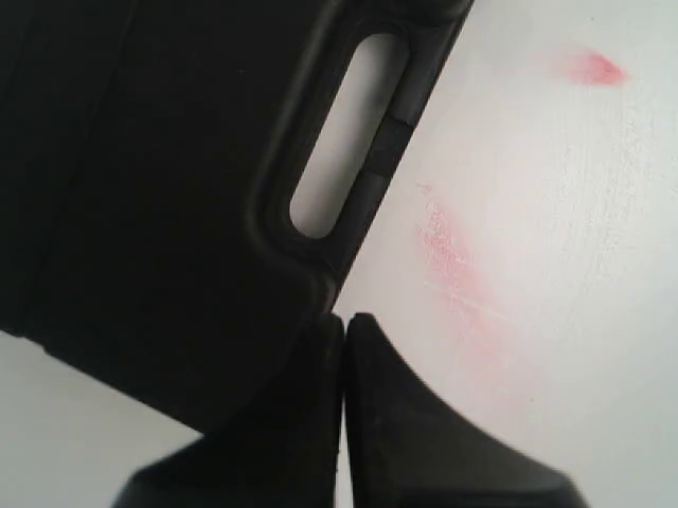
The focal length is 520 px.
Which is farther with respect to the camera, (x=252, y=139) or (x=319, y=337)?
(x=252, y=139)

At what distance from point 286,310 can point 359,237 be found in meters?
0.043

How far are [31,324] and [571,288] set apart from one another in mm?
240

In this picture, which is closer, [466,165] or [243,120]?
[243,120]

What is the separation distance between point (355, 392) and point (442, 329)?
0.170 meters

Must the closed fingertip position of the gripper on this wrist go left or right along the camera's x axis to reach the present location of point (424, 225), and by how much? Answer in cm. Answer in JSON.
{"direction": "right", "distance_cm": 4.0}

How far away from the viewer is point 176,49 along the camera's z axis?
198 mm

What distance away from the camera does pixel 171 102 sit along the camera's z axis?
0.661ft

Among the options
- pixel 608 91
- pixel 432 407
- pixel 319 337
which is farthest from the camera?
pixel 608 91

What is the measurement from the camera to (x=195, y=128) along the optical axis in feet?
0.662

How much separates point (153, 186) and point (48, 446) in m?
0.174

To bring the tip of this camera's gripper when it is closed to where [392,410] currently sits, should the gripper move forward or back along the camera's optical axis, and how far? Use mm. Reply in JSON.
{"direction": "back", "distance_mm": 44}

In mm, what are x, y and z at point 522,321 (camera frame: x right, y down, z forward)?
(88, 42, 249)

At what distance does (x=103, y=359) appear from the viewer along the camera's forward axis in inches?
8.75

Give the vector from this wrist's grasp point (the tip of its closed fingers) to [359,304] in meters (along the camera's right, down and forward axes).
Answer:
(0.009, 0.001, 0.137)

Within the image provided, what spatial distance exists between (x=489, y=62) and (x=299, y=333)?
5.85 inches

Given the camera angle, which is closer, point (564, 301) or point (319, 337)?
point (319, 337)

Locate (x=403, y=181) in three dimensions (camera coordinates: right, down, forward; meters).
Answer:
(0.031, -0.025, 0.249)

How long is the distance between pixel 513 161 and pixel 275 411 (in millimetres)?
199

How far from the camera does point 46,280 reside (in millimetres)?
219

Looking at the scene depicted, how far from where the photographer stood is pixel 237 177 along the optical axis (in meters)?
0.203

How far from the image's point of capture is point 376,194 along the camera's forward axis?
0.215 meters

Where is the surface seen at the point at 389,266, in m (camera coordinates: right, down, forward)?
(0.025, 0.016, 0.254)

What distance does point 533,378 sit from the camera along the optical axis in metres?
0.250

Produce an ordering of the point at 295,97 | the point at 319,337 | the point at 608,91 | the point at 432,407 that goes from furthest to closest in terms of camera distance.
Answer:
the point at 608,91 → the point at 295,97 → the point at 319,337 → the point at 432,407

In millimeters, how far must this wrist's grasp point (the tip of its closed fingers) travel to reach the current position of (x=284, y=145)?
111

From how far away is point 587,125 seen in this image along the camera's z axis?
0.237 m
